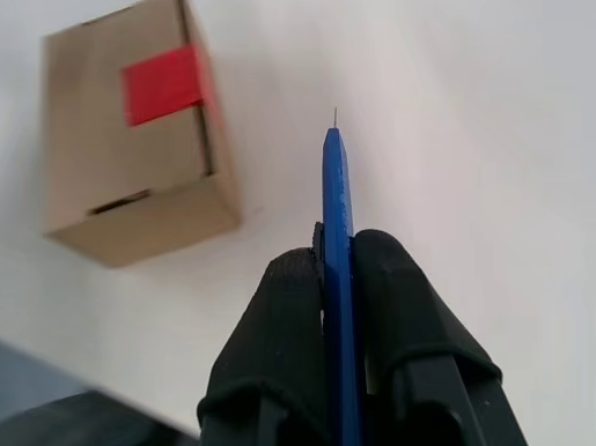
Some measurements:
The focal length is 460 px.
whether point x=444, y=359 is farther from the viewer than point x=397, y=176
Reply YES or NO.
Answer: NO.
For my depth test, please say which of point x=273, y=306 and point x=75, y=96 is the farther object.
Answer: Point x=75, y=96.
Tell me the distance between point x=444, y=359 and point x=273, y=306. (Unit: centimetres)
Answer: 2.5 cm.
